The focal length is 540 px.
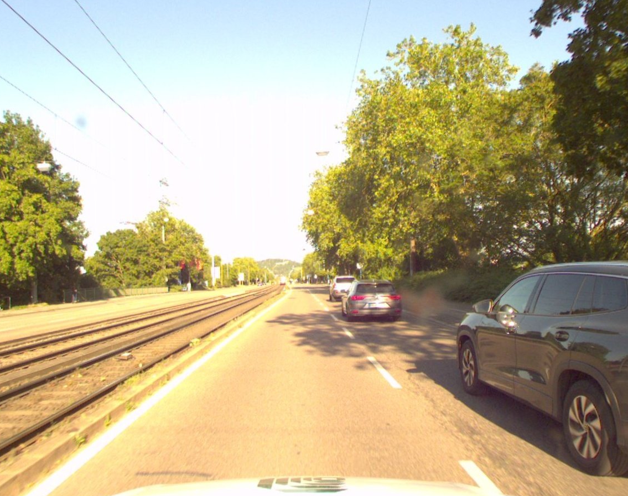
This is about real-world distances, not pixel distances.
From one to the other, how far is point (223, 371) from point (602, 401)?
6.07m

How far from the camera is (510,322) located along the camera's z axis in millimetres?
5658

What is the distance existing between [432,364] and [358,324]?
27.1 feet

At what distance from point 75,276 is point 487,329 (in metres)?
51.2

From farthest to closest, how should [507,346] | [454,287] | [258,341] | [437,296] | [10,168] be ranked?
[10,168]
[437,296]
[454,287]
[258,341]
[507,346]

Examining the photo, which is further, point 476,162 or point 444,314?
point 476,162

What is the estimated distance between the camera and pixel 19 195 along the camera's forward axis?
40629 millimetres

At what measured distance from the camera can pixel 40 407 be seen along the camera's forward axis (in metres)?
7.71

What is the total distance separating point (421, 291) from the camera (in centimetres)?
3748

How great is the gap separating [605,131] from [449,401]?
306 inches

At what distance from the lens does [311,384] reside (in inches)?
296

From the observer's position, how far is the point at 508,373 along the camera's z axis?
5549mm

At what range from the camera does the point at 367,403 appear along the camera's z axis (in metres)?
6.48

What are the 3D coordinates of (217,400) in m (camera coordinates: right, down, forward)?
(-1.26, 1.95, 6.78)

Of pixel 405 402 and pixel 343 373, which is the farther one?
pixel 343 373

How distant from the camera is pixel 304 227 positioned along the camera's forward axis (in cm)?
7779

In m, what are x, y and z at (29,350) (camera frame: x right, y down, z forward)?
(-7.92, 2.81, 14.47)

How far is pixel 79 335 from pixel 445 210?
20297 mm

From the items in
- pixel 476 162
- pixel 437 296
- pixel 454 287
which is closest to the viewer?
pixel 476 162

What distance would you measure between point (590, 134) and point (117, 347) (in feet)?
42.9

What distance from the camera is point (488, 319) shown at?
6050 millimetres

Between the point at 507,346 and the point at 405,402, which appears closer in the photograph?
the point at 507,346

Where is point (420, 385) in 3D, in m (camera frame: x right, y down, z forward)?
(1.49, 1.92, 7.57)
